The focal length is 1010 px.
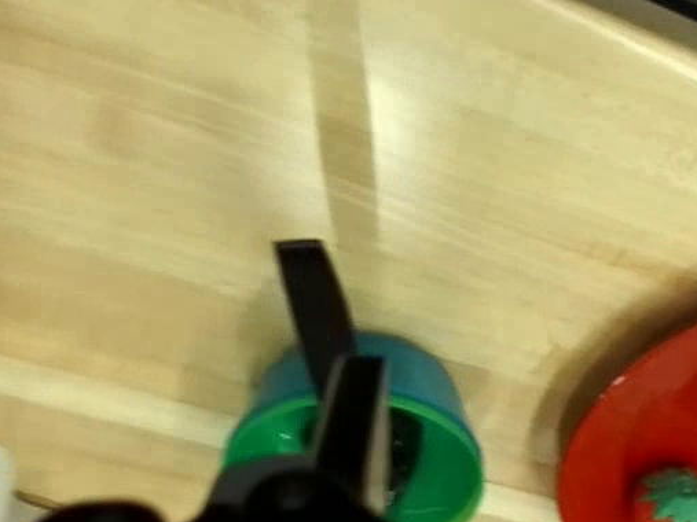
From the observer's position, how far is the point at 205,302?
46.3 cm

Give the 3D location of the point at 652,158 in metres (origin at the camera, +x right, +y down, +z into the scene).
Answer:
(0.123, -0.042, 0.398)

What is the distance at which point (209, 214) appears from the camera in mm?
431

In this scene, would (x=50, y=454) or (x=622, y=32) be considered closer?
(x=622, y=32)

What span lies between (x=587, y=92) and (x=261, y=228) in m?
0.15

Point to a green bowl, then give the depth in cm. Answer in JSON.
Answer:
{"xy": [443, 471], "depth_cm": 47.2}

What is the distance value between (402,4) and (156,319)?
191 millimetres

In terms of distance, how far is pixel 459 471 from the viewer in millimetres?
464

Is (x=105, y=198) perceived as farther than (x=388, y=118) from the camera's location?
Yes

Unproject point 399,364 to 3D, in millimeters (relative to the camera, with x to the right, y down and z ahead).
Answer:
(23, 46, 450)

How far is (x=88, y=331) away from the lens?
0.48 meters

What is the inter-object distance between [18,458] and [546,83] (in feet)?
1.10

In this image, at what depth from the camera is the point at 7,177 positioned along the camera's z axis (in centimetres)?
42.5

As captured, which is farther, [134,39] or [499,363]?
[499,363]

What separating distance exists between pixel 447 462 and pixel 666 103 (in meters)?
0.19

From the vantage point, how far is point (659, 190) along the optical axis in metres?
0.41

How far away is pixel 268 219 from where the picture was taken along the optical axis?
0.43 m

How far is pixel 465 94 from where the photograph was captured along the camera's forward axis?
38.5 cm
